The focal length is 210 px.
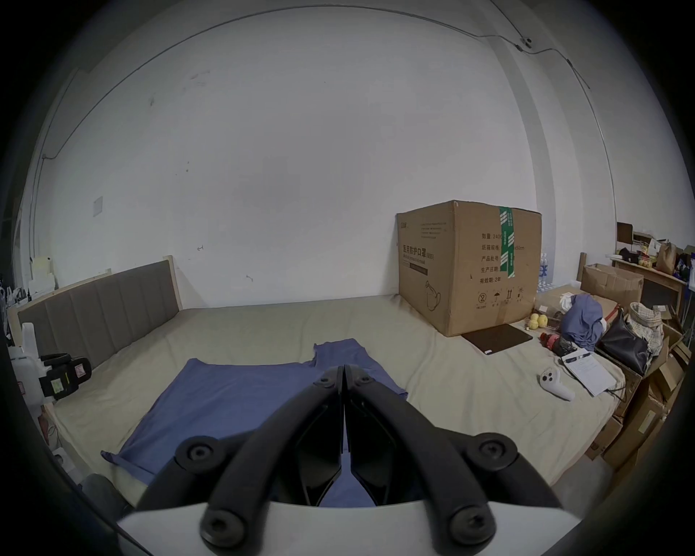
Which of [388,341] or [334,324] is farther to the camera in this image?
[334,324]

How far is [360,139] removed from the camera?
1053 millimetres

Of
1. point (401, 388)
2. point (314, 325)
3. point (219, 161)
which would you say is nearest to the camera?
point (401, 388)

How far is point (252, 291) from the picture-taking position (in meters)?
1.18

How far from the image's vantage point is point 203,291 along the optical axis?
114.2 cm

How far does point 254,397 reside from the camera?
1.429ft

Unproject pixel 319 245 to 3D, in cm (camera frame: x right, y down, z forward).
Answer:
(-16.1, -19.1, 117.3)

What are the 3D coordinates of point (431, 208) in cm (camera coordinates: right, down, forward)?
(33.6, -27.9, 75.0)

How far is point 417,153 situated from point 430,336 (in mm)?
1088

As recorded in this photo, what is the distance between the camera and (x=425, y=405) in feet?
1.30

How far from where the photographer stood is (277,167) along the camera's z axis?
104.6 cm

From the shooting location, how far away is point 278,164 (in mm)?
1042

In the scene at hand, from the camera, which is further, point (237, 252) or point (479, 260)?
point (237, 252)

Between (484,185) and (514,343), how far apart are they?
1.19m

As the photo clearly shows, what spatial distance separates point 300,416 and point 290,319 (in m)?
0.94

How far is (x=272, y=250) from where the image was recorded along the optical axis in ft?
3.77

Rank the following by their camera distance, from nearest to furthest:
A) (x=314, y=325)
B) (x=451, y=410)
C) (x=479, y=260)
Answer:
(x=451, y=410) < (x=479, y=260) < (x=314, y=325)

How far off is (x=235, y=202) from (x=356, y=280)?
87.5 centimetres

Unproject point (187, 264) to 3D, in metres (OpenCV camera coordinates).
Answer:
(-1.056, -0.091, 1.094)

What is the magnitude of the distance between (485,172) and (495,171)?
0.423ft

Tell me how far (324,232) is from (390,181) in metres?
0.51

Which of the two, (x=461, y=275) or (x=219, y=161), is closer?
(x=461, y=275)

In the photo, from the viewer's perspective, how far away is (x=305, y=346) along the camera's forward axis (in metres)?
0.70
